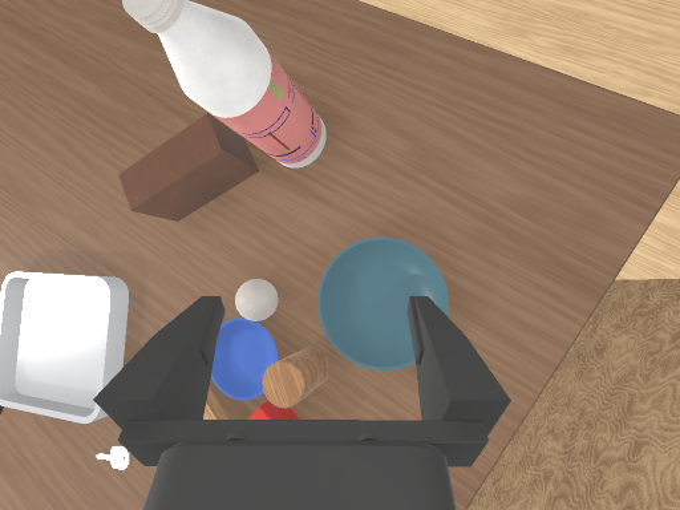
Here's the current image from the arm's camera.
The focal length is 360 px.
Along the viewing direction, how far away is the ball at (x=256, y=299) (inches)? Reply in plain English.
Answer: 13.8 in, roughly.
Need depth of the bowl at (x=376, y=300) from the camera. I need it in inches. Reply in plain English.
Answer: Looks like 14.0 in.
Does the camera see the tray at (x=60, y=341) from a shorter distance than the block at (x=187, y=170)? True or false?
Answer: False.
Tell me the distance from the viewpoint to the cylinder at (x=296, y=376). I need it in inches. Reply in plain English.
Answer: 11.7 in from the camera.
Please report the distance between the lens and the bottle at (x=234, y=77). I need it in inches. Reply in plain English.
Answer: I'd estimate 9.6 in.
